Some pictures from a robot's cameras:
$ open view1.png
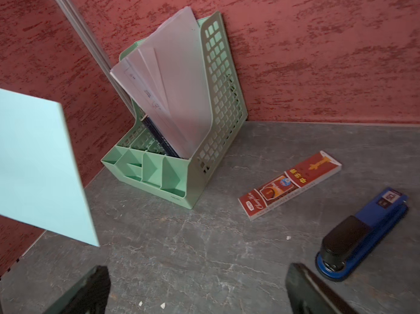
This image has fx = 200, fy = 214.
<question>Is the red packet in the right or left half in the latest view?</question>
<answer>Right</answer>
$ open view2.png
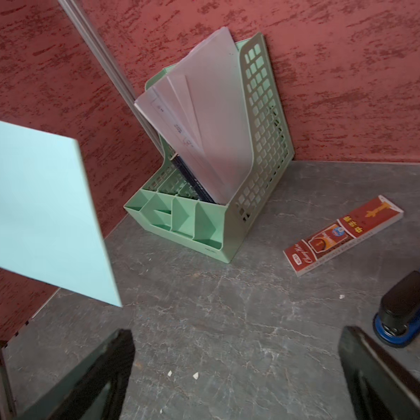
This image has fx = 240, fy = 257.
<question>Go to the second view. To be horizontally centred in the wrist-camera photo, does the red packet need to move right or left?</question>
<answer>Left</answer>
